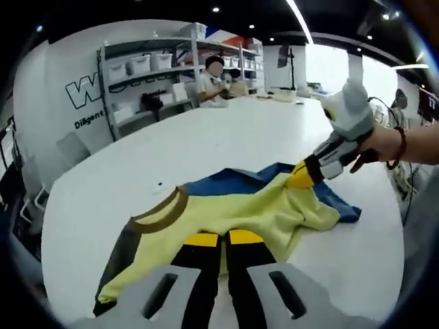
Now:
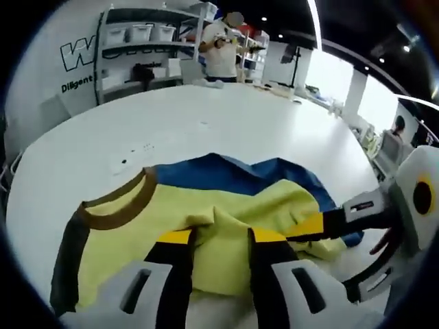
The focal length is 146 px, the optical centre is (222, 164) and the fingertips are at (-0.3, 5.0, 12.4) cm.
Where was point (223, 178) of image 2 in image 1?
[238, 185]
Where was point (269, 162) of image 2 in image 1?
[270, 167]
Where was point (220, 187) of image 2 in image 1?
[235, 191]
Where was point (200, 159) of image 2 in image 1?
[218, 174]
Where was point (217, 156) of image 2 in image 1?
[230, 170]
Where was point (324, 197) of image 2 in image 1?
[321, 187]
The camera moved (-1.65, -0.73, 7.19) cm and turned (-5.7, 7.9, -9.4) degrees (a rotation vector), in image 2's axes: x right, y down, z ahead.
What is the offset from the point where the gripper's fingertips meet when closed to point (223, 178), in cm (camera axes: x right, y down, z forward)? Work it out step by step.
In image 1: (238, 185)
Lens distortion: small
Without the rotation = (238, 185) rotated by (5.7, -7.9, 9.4) degrees = (215, 171)
Parallax in x = 215 − 223 = -8 px, too small to triangulate
Depth ≈ 21.6 cm
Right of the camera = (x − centre x) × depth / focal length = (223 − 222) × 21.6 / 146 = 0.1 cm
Down from the camera = (y − centre y) × depth / focal length = (178 − 164) × 21.6 / 146 = 2.1 cm
Offset = (right, down, depth) − fingertips = (0.1, 2.1, 21.6) − (-0.3, 5.0, 12.4) = (0.4, -2.9, 9.2) cm
Is that point where the fingertips would close? no
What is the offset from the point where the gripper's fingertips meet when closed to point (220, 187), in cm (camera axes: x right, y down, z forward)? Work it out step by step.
In image 1: (235, 191)
Lens distortion: too large to triangulate
Depth ≈ 20.2 cm
Right of the camera = (x − centre x) × depth / focal length = (220 − 222) × 20.2 / 146 = -0.3 cm
Down from the camera = (y − centre y) × depth / focal length = (187 − 164) × 20.2 / 146 = 3.2 cm
Offset = (right, down, depth) − fingertips = (-0.3, 3.2, 20.2) − (-0.3, 5.0, 12.4) = (0.0, -1.8, 7.8) cm
Is that point where the fingertips would close? no
